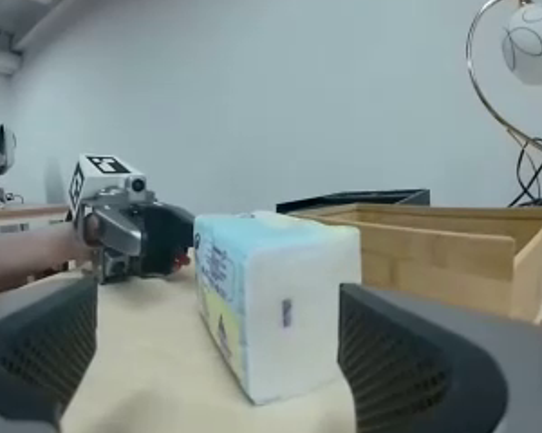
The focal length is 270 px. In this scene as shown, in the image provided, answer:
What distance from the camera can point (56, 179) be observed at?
177.3cm

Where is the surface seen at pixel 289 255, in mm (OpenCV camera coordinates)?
(10, 20, 144)

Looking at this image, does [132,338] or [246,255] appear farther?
[132,338]

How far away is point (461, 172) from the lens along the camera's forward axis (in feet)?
2.99

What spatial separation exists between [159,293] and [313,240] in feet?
0.72

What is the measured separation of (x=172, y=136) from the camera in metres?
1.30

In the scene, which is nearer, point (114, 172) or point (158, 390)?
point (158, 390)

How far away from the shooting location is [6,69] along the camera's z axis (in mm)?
1968

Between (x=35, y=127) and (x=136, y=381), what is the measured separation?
282.7 centimetres

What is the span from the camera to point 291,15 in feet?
3.24

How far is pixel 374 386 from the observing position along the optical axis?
7.9 centimetres

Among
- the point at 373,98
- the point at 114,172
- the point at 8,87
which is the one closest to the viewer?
the point at 114,172

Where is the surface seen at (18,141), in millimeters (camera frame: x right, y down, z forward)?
(-2593, -675, 2014)

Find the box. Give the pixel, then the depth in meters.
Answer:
(273, 296), 0.142 meters

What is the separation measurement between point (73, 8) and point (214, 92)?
183.1 cm

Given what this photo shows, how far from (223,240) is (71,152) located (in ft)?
6.98

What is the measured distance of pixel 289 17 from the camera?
39.11 inches

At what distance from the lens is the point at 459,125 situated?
2.890 ft
